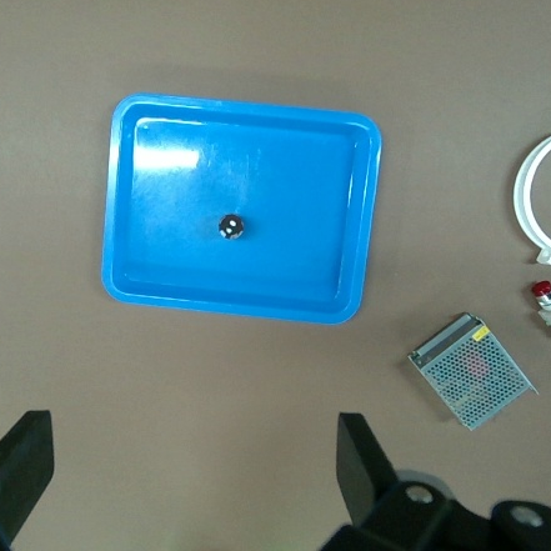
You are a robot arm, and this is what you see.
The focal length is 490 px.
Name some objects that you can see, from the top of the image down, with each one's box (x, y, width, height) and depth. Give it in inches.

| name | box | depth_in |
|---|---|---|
| blue plastic tray | [102, 94, 279, 230] | 25.0 |
| black dotted ball | [219, 214, 25, 26] | 23.4 |
| metal power supply | [409, 314, 128, 116] | 24.1 |

